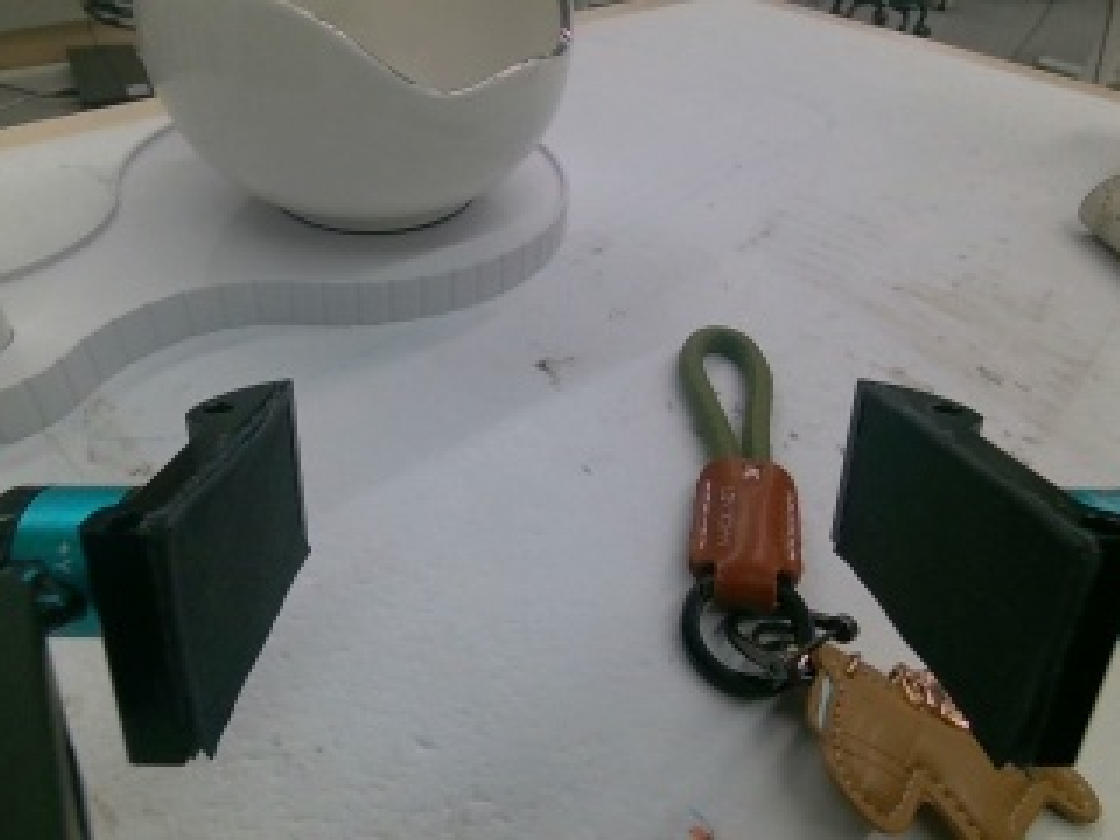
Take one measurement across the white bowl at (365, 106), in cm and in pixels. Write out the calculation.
Physical size: about 11.3 cm
Edge pixels: (173, 115), (551, 115)
Size in the image = 551 - 173 = 378 px
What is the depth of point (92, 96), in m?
1.861
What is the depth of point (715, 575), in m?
0.164
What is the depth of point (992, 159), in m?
0.392
